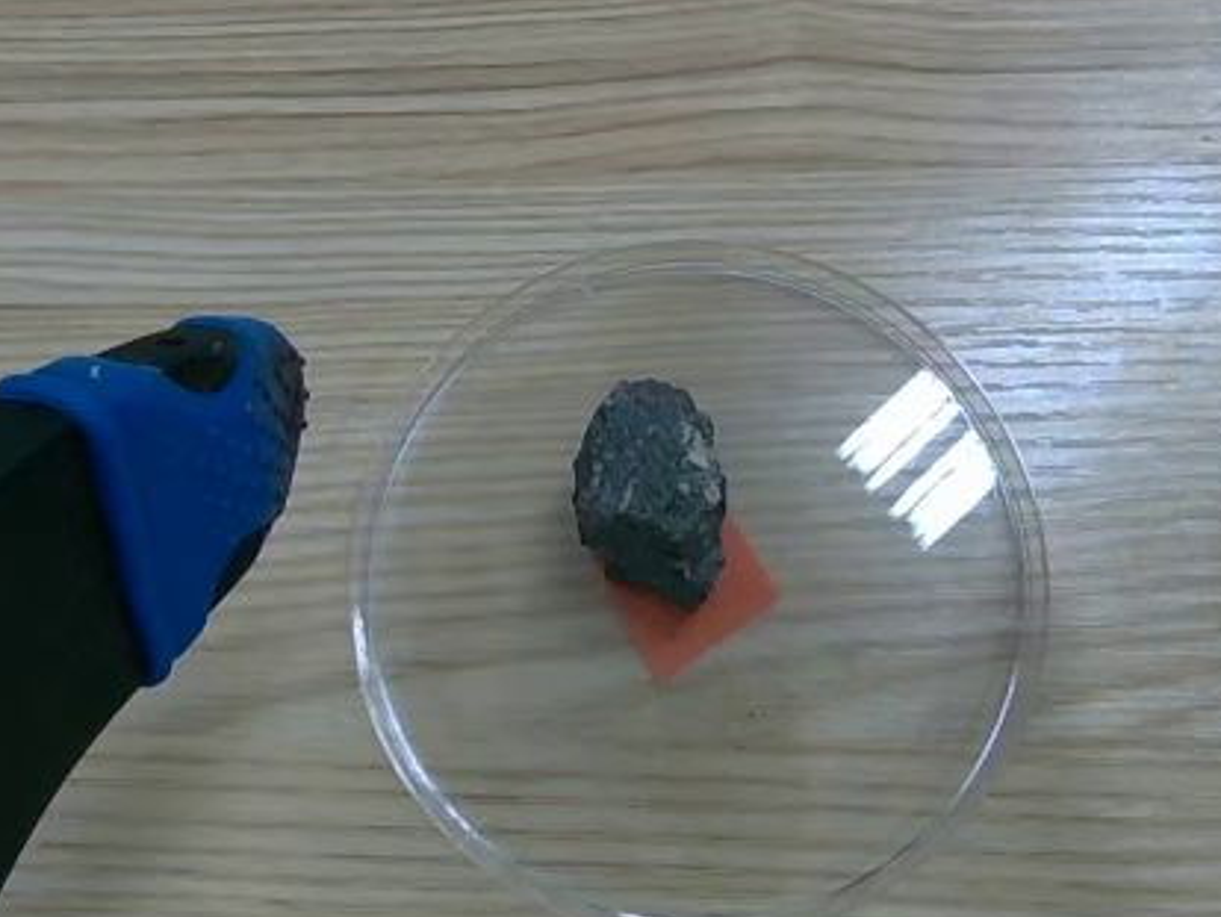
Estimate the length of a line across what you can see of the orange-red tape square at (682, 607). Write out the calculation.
Actual size ~ 2.2 cm
Opposite edges: (629, 636), (765, 565)
Size in pixels = sqrt((765 - 629)**2 + (636 - 565)**2) = 153 px
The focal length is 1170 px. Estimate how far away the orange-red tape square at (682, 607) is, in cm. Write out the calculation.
Depth = focal length * actual size / size in pixels = 1170 * 2.2 / 153 = 16.8 cm
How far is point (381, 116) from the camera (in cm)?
19.7
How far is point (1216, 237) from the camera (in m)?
0.184
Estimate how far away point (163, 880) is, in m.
0.157
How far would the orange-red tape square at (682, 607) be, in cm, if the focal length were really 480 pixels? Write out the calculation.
Depth = focal length * actual size / size in pixels = 480 * 2.2 / 153 = 6.9 cm
